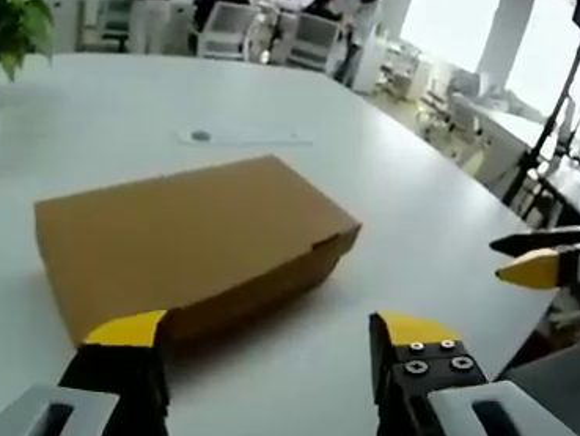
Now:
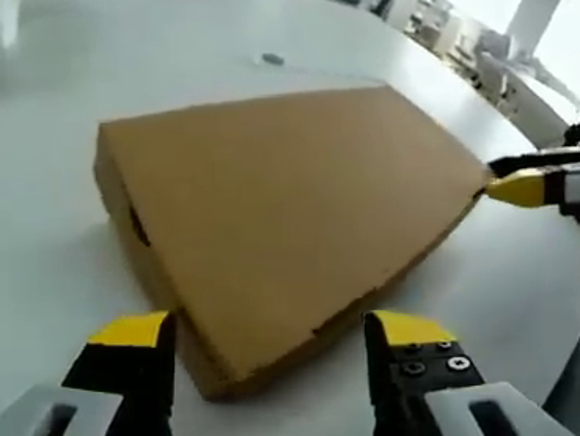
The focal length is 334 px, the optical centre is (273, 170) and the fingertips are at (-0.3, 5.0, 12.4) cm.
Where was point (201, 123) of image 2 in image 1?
[127, 199]
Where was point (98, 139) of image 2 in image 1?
[35, 214]
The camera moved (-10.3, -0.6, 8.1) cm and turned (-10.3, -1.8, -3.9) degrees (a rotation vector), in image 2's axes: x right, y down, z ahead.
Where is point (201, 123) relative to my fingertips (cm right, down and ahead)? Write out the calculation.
Match in image 1: (127, 199)
Lens distortion: too large to triangulate
Estimated depth ~ 19.9 cm
Right of the camera = (x - centre x) * depth / focal length = (201 - 273) * 19.9 / 334 = -4.3 cm
Down from the camera = (y - centre y) * depth / focal length = (123 - 170) * 19.9 / 334 = -2.8 cm
Offset = (right, down, depth) - fingertips = (-4.3, -2.8, 19.9) - (-0.3, 5.0, 12.4) = (-4.0, -7.8, 7.5) cm
Would the fingertips close on that exact spot? no
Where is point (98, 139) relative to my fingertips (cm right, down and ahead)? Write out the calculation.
Match in image 1: (35, 214)
Lens distortion: too large to triangulate
Estimated depth ~ 17.7 cm
Right of the camera ~ -10.4 cm
Down from the camera ~ -1.9 cm
Offset = (right, down, depth) - fingertips = (-10.4, -1.9, 17.7) - (-0.3, 5.0, 12.4) = (-10.1, -6.9, 5.3) cm
Would the fingertips close on that exact spot? no
